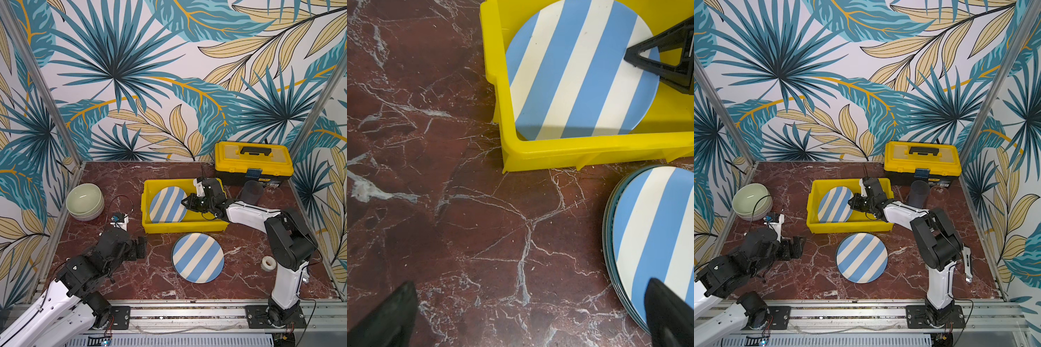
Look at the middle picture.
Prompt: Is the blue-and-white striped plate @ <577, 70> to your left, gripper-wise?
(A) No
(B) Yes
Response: (A)

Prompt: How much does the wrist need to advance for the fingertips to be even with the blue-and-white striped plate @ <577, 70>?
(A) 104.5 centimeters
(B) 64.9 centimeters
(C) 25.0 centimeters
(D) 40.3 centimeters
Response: (C)

